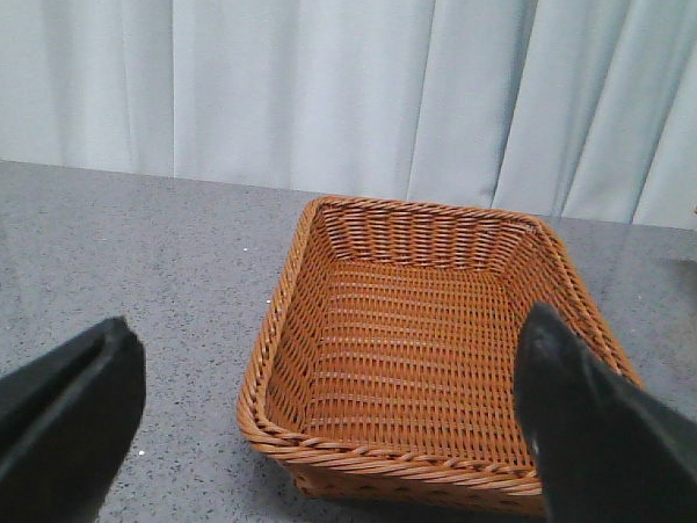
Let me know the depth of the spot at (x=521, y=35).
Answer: The spot at (x=521, y=35) is at a depth of 25.7 in.
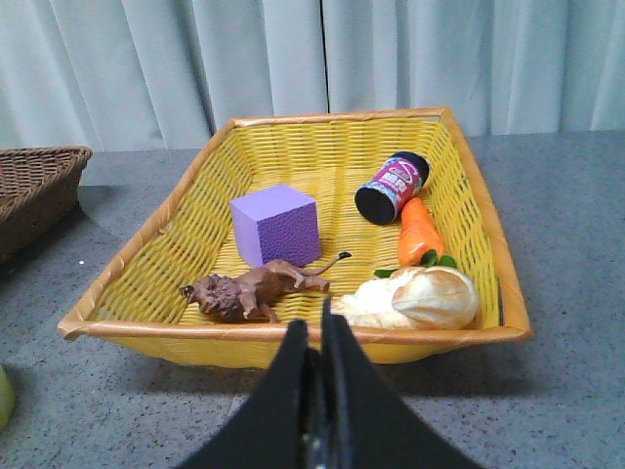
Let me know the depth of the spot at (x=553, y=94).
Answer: The spot at (x=553, y=94) is at a depth of 26.7 in.
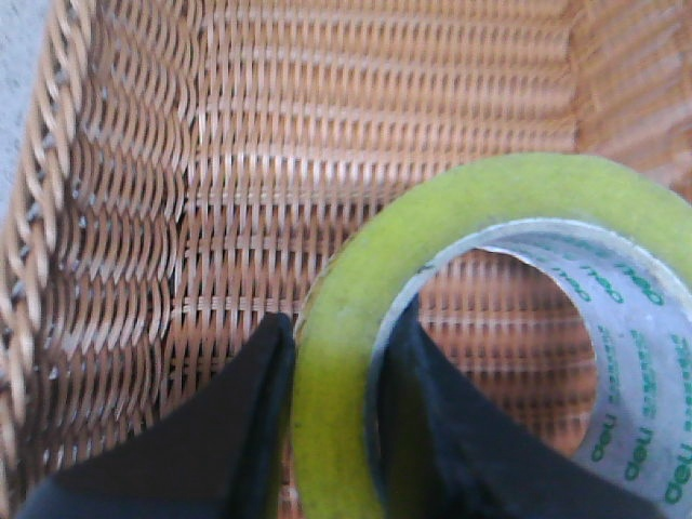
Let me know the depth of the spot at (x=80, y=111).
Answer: The spot at (x=80, y=111) is at a depth of 6.7 in.
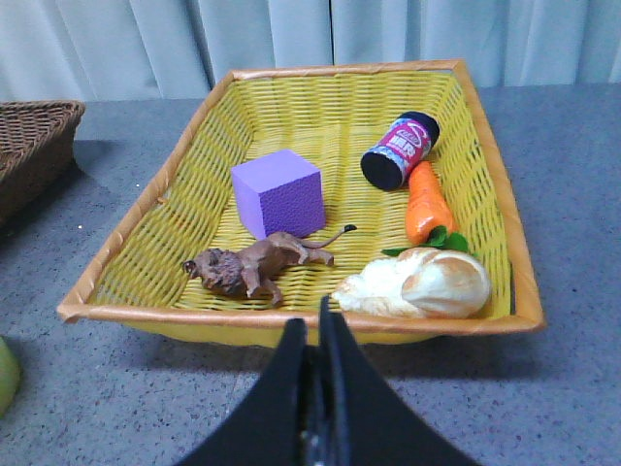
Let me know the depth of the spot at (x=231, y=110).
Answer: The spot at (x=231, y=110) is at a depth of 22.1 in.
